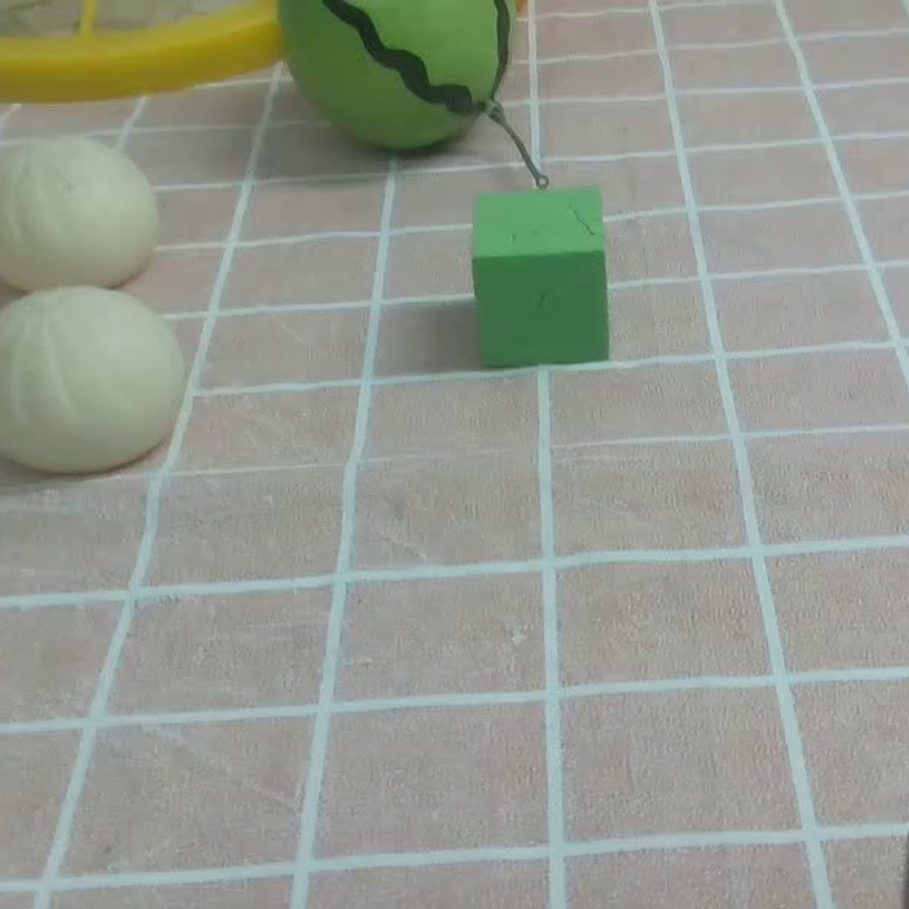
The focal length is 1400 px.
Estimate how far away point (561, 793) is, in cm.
27.7
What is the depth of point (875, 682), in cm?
29.3
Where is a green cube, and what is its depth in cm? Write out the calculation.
Pixel: (538, 229)
Endpoints: (534, 192), (545, 362)
Size in pixels = sqrt((545 - 534)^2 + (362 - 192)^2) = 170 px
Actual size ≈ 4.7 cm
Distance = focal length * actual size / size in pixels = 1400 * 4.7 / 170 = 38.7 cm
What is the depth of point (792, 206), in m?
0.440
